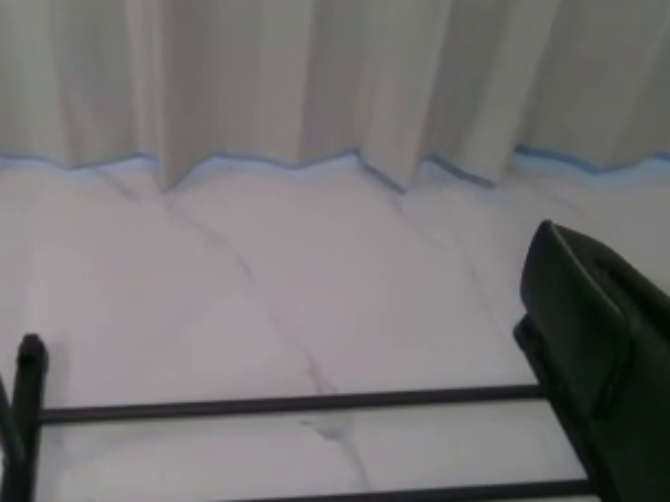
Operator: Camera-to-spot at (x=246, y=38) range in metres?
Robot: 1.21
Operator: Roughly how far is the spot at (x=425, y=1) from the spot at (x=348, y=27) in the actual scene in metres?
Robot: 0.13
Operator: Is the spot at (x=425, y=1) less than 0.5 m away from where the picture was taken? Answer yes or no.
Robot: No.
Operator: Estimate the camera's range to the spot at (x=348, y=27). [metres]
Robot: 1.22
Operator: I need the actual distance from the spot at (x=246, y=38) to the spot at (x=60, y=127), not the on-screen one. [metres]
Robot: 0.37
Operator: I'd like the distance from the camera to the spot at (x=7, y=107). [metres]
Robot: 1.22
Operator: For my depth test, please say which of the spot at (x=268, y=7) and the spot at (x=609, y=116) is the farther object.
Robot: spot at (x=609, y=116)
